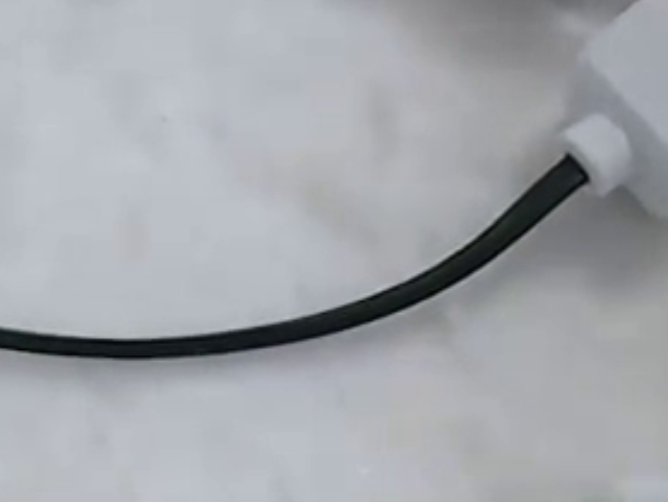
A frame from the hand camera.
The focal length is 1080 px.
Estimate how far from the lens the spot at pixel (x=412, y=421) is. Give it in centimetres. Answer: 16.5
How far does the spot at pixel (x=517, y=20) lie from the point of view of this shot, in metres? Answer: 0.189
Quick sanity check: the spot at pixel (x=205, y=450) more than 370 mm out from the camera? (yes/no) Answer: no
